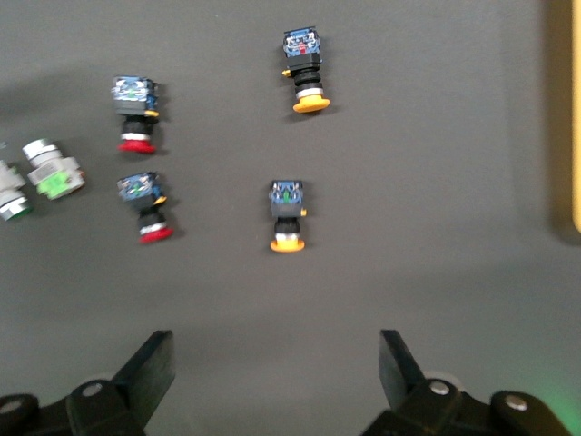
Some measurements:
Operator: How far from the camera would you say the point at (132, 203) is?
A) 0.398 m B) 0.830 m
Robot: A) 0.398 m
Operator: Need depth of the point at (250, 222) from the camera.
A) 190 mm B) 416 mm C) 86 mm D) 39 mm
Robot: B) 416 mm
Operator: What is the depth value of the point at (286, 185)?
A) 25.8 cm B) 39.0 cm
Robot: B) 39.0 cm
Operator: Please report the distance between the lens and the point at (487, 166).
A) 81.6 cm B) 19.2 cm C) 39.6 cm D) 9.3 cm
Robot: C) 39.6 cm
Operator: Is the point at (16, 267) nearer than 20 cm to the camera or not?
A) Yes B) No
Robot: B) No
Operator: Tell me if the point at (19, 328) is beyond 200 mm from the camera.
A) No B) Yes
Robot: B) Yes
